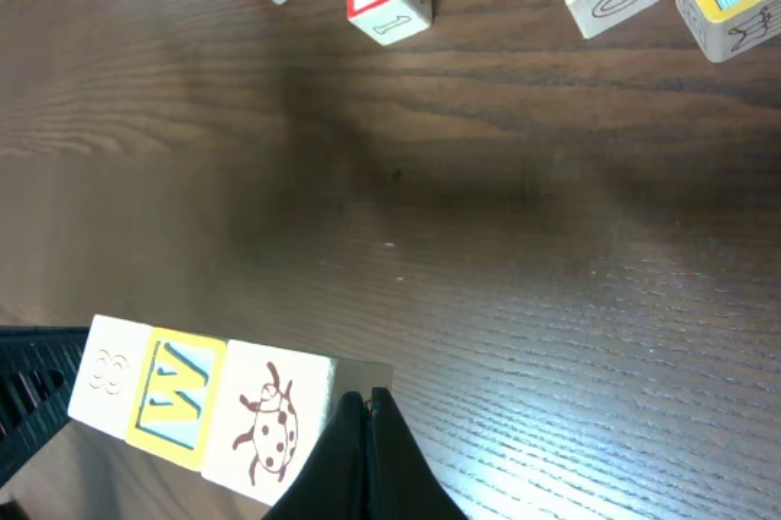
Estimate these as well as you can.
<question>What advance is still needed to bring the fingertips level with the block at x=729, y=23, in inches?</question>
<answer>about 3.1 in</answer>
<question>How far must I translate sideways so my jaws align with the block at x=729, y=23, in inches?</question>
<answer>4.2 in to the right</answer>
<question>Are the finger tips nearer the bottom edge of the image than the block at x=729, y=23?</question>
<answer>yes</answer>
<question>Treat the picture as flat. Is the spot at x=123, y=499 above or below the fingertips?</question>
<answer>below</answer>
